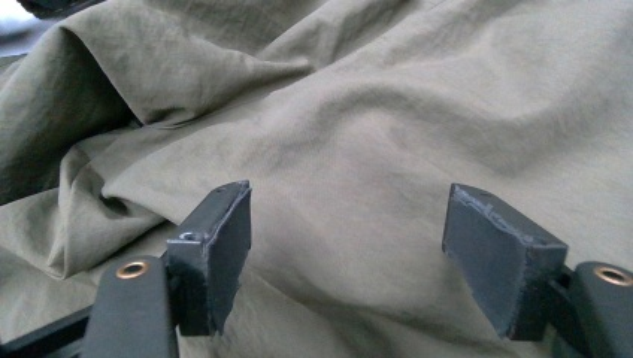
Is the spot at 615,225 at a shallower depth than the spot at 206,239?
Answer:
no
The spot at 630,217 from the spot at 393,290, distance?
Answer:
about 10.9 centimeters
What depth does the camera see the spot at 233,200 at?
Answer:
about 8.9 centimeters
